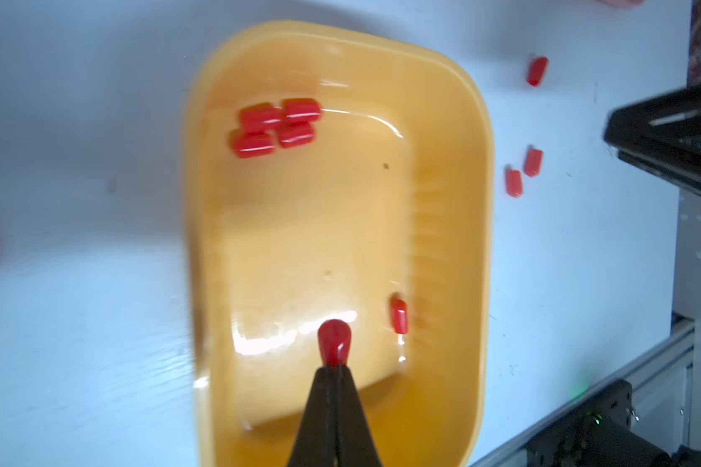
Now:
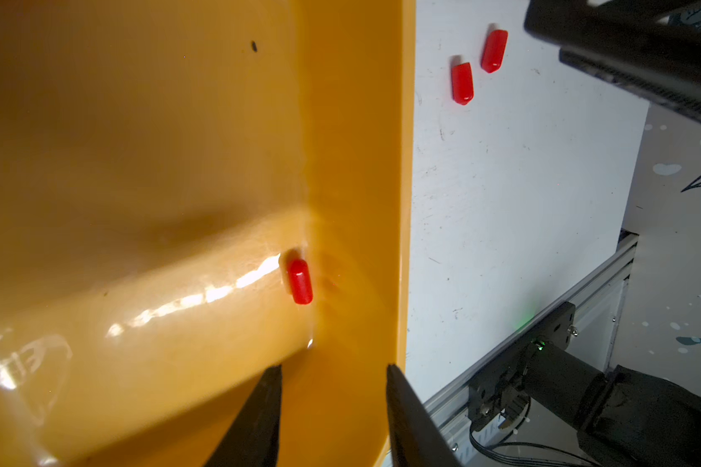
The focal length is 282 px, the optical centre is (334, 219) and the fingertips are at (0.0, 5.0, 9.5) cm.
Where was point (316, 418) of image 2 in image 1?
[409, 427]
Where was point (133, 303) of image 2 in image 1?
[303, 316]
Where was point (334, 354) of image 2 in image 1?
[422, 379]
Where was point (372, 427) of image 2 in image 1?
[460, 440]
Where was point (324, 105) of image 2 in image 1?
[428, 201]
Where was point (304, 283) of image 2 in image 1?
[404, 318]
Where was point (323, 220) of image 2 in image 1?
[418, 273]
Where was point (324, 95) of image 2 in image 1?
[428, 195]
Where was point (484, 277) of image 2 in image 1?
[536, 339]
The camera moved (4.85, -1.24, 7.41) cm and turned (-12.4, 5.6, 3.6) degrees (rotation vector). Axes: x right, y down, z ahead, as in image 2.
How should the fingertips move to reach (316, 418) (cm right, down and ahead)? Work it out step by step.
In image 1: (409, 427)
Lens distortion: small
Without the rotation = (409, 427) rotated by (12.4, -5.6, -3.6) degrees = (382, 338)
Parallax in y = 338 - 418 = -80 px
Pixels from centre = 338 - 219 = 119 px
Depth = (focal length * move down - pixels from centre * move ahead) / parallax = (282 * (-1.24) - 119 * 7.41) / (-80) = (-349.68 - 881.79) / (-80) = -1231.47 / (-80) = 15.4 cm
Right of the camera: about -1.0 cm
Down from the camera: about 10.2 cm
From the fingertips = (right, down, depth) - fingertips = (-1.0, 10.2, 15.4) - (0.0, 5.0, 9.5) = (-1.0, 5.2, 5.9) cm
Is that point where the fingertips would close? no
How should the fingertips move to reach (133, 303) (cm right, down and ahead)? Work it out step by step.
In image 1: (303, 316)
Lens distortion: small
Without the rotation = (303, 316) rotated by (12.4, -5.6, -3.6) degrees = (281, 255)
Parallax in x = 281 - 133 = 148 px
Pixels from centre = 281 - 334 = -53 px
Depth = (focal length * move right - pixels from centre * move ahead) / parallax = (282 * 4.85 - (-53) * 7.41) / 148 = (1367.7 - (-392.73)) / 148 = 1760.43 / 148 = 11.9 cm
Right of the camera: about -8.5 cm
Down from the camera: about 3.3 cm
From the fingertips = (right, down, depth) - fingertips = (-8.5, 3.3, 11.9) - (0.0, 5.0, 9.5) = (-8.5, -1.7, 2.4) cm
Is that point where the fingertips would close? no
